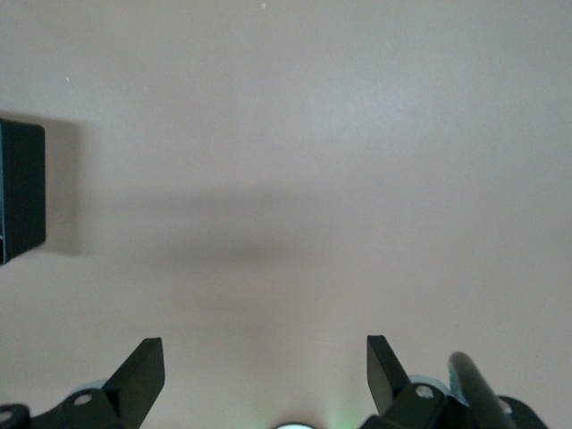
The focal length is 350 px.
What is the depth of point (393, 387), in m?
0.114
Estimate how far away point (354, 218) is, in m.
0.616
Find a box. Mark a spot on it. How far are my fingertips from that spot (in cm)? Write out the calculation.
Where the fingertips would meet: pixel (265, 341), depth ≈ 16.4 cm
Box: pixel (21, 191), depth ≈ 57.1 cm
Ahead = object depth - fingertip depth = 57.1 - 16.4 = 40.7 cm
Right of the fingertips ≈ -43.5 cm
Down from the fingertips ≈ -10.0 cm
Straight-line distance = √(ahead² + right² + down²) = √(40.7² + (-43.5)² + (-10.0)²) = 60.4 cm
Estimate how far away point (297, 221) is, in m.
0.624
